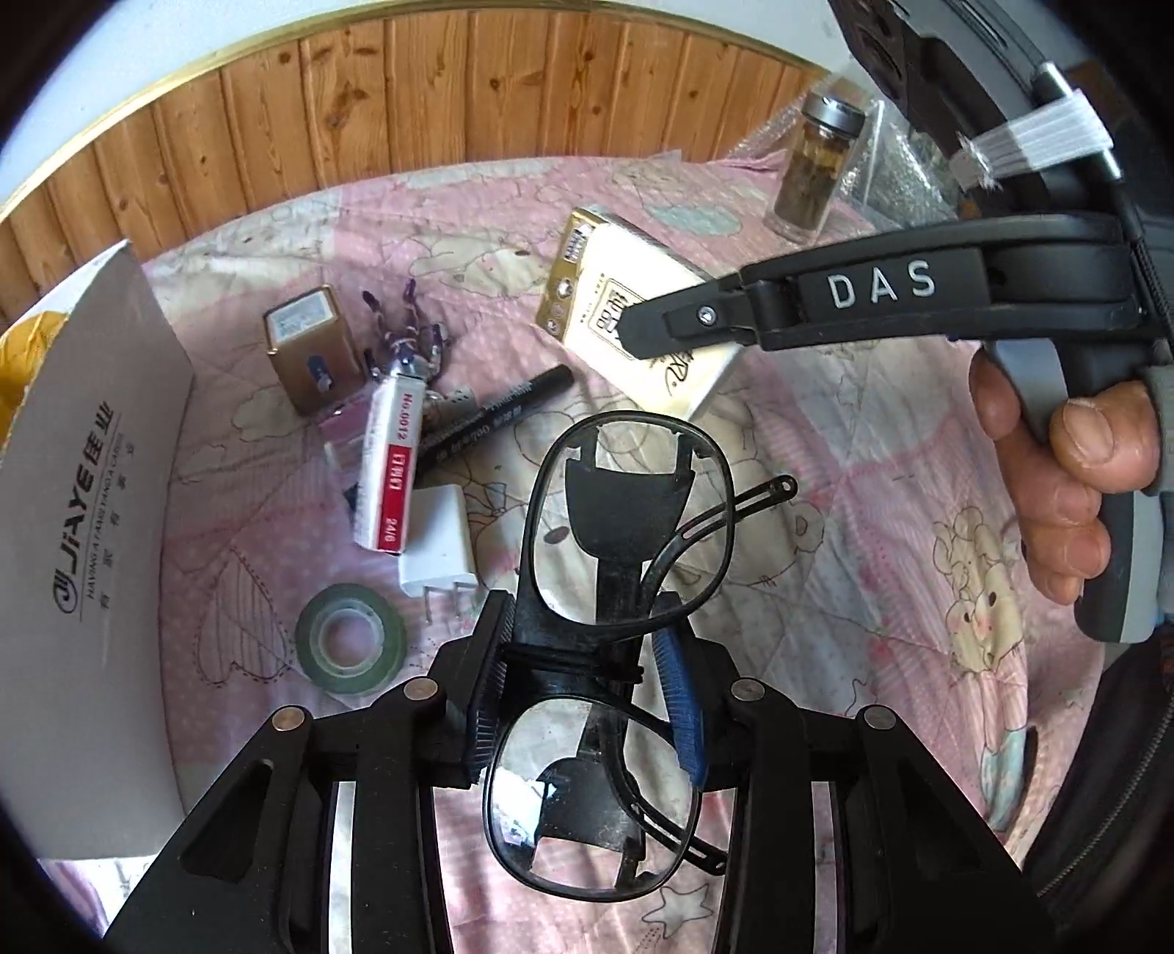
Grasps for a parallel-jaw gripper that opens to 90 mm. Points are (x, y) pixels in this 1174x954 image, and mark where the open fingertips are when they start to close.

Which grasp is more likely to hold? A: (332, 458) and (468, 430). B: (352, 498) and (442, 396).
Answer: A

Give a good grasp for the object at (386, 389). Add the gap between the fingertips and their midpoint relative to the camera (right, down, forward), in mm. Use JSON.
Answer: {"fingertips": [[314, 478], [473, 483]], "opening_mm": 71, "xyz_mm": [-78, -2, 174]}

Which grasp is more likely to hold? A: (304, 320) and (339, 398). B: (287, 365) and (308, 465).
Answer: A

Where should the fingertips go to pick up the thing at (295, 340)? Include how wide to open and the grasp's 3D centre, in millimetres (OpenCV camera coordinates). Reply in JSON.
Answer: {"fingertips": [[266, 382], [367, 331]], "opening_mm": 68, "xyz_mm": [-153, -75, 223]}

